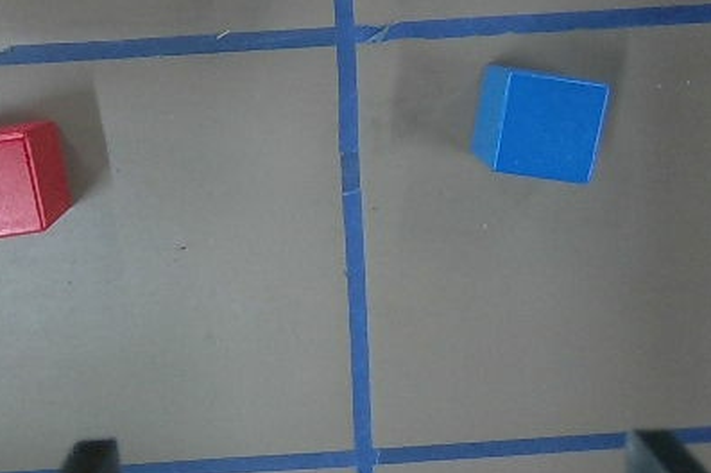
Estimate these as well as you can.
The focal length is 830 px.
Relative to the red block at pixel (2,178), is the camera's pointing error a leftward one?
no
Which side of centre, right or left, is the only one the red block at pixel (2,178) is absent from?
right
